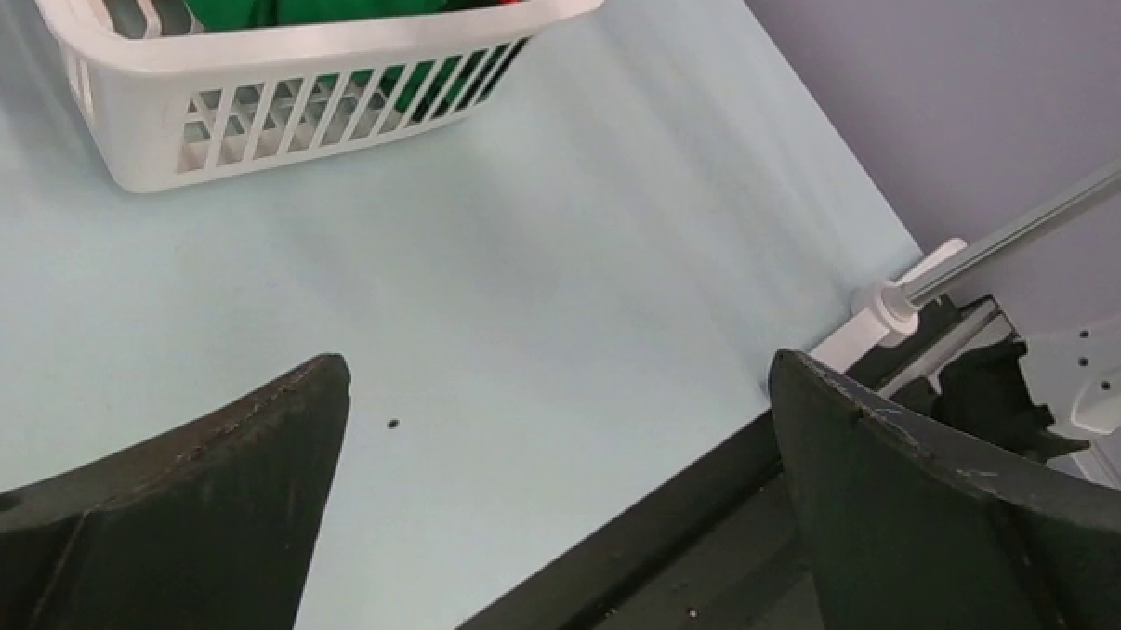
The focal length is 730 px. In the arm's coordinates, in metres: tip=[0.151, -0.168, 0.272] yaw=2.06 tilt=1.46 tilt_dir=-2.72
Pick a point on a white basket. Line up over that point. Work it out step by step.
White basket: pixel (181, 105)
Going straight down, the gripper lands at: (301, 579)
Offset right in the image ≈ -0.104 m
Offset up in the image ≈ 0.173 m
Image right, in the arm's axes = (cos(yaw), sin(yaw)) = (cos(2.06), sin(2.06)) = (-0.470, 0.883)
Image up, in the arm's axes = (-sin(yaw), cos(yaw)) = (-0.883, -0.470)
Move = offset right × image right + offset up × image up = -0.104 × (-0.470, 0.883) + 0.173 × (-0.883, -0.470) = (-0.104, -0.173) m
Target = tip + move = (0.151, -0.168) + (-0.104, -0.173) = (0.047, -0.341) m
Length of the move = √((-0.104)² + (-0.173)²) = 0.202 m
Lined up before moving (within 0.02 m)? 0.202 ≥ 0.02, so no
